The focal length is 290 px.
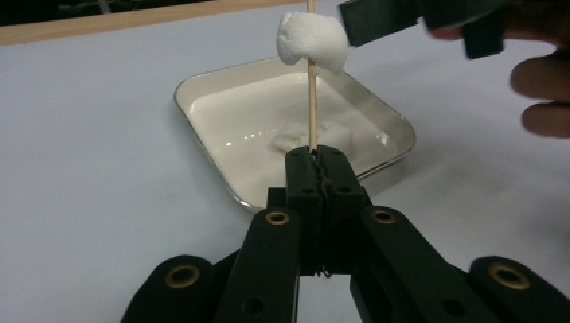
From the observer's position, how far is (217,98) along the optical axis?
0.255 m

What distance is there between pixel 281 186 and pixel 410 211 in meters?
0.088

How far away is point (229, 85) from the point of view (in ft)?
0.864

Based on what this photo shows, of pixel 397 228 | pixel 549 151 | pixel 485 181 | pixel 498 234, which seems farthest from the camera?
pixel 549 151

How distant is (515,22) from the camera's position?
0.495 feet

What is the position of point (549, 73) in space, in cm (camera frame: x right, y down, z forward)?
(12.3, -4.1, 13.5)

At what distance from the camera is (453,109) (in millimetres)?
281

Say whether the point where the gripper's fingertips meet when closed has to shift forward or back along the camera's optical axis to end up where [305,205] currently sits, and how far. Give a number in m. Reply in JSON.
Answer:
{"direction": "back", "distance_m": 0.036}

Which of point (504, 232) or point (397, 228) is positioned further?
point (504, 232)

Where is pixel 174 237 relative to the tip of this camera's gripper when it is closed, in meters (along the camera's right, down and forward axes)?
(-0.074, 0.036, 0.055)

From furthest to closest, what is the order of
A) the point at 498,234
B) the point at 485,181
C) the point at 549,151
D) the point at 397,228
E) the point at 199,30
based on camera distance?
the point at 199,30, the point at 549,151, the point at 485,181, the point at 498,234, the point at 397,228

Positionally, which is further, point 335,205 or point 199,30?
point 199,30

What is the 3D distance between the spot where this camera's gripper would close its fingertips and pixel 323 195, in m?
0.032

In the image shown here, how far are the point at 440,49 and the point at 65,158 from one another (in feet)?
1.342

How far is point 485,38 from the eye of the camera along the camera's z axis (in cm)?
15.6

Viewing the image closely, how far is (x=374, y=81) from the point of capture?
301 millimetres

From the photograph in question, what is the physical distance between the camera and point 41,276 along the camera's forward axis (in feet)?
0.485

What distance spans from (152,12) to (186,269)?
442 millimetres

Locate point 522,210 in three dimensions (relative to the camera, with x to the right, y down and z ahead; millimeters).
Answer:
(168, 35, 205)

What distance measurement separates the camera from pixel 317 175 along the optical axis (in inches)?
3.57

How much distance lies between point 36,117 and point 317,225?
0.253 metres

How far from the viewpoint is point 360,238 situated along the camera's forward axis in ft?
0.237

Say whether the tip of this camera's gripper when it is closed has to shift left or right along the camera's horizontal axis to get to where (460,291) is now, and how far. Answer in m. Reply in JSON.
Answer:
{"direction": "right", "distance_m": 0.021}

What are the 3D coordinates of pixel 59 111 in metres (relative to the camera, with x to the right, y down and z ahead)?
(-0.180, -0.041, 0.231)

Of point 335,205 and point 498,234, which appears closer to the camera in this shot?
point 335,205

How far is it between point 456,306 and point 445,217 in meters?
0.168
